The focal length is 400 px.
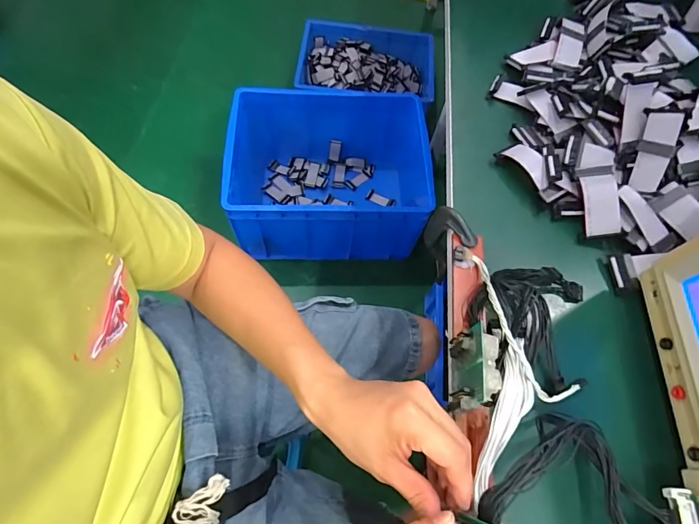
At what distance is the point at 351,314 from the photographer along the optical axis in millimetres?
622

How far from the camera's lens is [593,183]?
0.440 m

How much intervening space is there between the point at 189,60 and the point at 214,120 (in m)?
0.283

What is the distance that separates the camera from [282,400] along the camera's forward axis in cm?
53.5

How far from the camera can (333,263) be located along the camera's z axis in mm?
1274

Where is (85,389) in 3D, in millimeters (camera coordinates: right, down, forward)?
(-179, 87, 271)

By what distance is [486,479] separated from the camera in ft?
1.048

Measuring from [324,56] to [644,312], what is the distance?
4.805 feet

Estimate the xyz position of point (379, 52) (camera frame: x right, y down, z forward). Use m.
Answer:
(0.119, -0.832, 1.590)

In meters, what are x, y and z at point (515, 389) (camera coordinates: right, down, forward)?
(0.138, 0.107, 0.334)

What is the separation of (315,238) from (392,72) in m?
0.794

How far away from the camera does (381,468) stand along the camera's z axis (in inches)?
12.02

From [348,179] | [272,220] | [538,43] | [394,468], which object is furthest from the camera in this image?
[348,179]

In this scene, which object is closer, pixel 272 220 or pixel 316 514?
pixel 316 514

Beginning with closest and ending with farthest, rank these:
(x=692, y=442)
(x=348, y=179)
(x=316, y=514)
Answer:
(x=692, y=442), (x=316, y=514), (x=348, y=179)

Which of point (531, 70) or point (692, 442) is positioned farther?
point (531, 70)

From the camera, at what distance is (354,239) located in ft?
3.844

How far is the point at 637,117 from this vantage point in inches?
17.90

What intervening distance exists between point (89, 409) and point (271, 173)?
1.203 meters

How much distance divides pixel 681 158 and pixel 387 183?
1029mm

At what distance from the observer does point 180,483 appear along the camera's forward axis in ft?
1.367

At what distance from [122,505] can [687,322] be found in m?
0.506

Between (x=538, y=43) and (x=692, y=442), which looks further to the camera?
(x=538, y=43)
